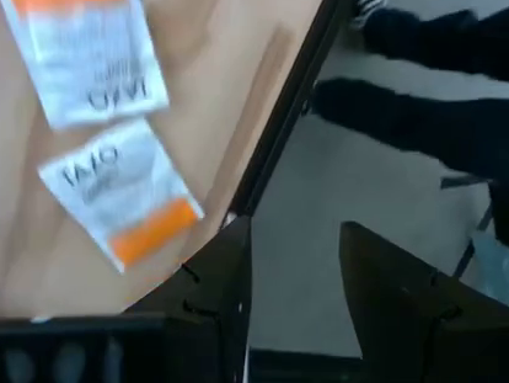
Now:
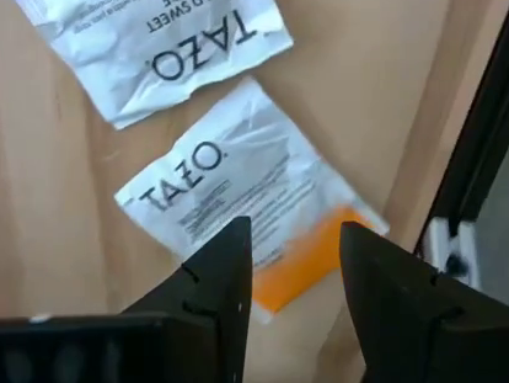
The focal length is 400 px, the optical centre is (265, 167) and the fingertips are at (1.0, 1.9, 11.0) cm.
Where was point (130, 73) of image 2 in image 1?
[75, 100]
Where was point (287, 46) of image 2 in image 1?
[165, 105]
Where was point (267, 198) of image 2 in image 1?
[137, 186]
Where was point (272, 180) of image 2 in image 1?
[142, 176]
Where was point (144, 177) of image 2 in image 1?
[63, 161]
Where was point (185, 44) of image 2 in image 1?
[111, 92]
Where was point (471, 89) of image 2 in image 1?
[255, 139]
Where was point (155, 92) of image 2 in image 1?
[87, 115]
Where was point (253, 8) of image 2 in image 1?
[152, 81]
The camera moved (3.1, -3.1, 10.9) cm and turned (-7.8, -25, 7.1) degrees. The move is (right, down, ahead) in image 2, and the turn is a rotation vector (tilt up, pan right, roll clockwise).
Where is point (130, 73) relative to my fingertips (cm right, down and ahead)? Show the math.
In image 1: (75, 100)
Lens distortion: small
With the camera's turn undone = (75, 100) rotated by (7.8, 25, -7.1) degrees = (250, 64)
Parallax in x = 250 − 130 = 120 px
Pixels from centre = 250 − 265 = -15 px
Depth = (focal length × move right − pixels from centre × move ahead) / parallax = (400 × 3.1 − (-15) × 10.9) / 120 = (1240 − (-163.5)) / 120 = 1403.5 / 120 = 11.7 cm
Right of the camera = (x − centre x) × depth / focal length = (130 − 265) × 11.7 / 400 = -3.9 cm
Down from the camera = (y − centre y) × depth / focal length = (73 − 167) × 11.7 / 400 = -2.7 cm
Offset = (right, down, depth) − fingertips = (-3.9, -2.7, 11.7) − (1.0, 1.9, 11.0) = (-4.9, -4.6, 0.7) cm
Between the fingers? no
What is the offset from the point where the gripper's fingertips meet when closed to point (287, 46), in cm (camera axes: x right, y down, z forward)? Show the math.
In image 1: (165, 105)
Lens distortion: small
With the camera's turn undone = (165, 105) rotated by (7.8, 25, -7.1) degrees = (331, 51)
Parallax in x = 331 − 287 = 44 px
Pixels from centre = 331 − 265 = 66 px
Depth = (focal length × move right − pixels from centre × move ahead) / parallax = (400 × 3.1 − 66 × 10.9) / 44 = (1240 − 719.4) / 44 = 520.6 / 44 = 11.8 cm
Right of the camera = (x − centre x) × depth / focal length = (287 − 265) × 11.8 / 400 = 0.6 cm
Down from the camera = (y − centre y) × depth / focal length = (46 − 167) × 11.8 / 400 = -3.6 cm
Offset = (right, down, depth) − fingertips = (0.6, -3.6, 11.8) − (1.0, 1.9, 11.0) = (-0.4, -5.5, 0.8) cm
Between the fingers? no
